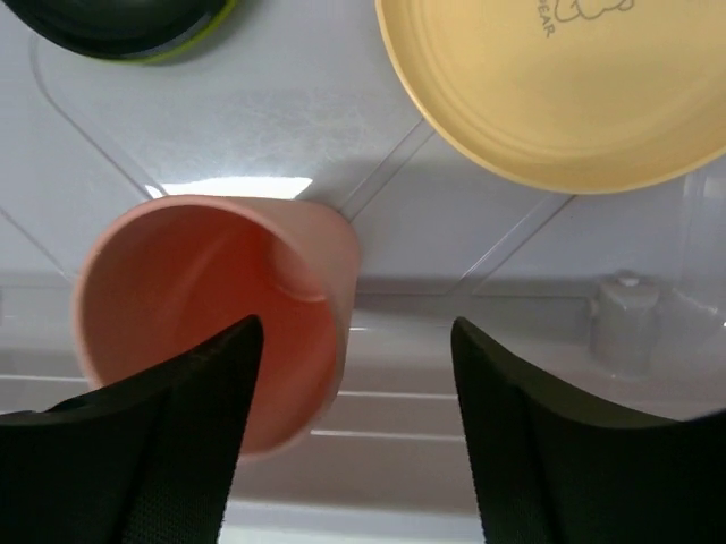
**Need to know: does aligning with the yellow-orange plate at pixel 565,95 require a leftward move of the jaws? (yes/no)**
No.

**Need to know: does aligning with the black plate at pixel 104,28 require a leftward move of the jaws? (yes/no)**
Yes.

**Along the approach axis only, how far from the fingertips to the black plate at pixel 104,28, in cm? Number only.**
15.2

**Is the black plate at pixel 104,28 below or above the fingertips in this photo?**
Above.

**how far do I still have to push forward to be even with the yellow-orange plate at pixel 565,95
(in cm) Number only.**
12.4

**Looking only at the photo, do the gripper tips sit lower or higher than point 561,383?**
Higher.

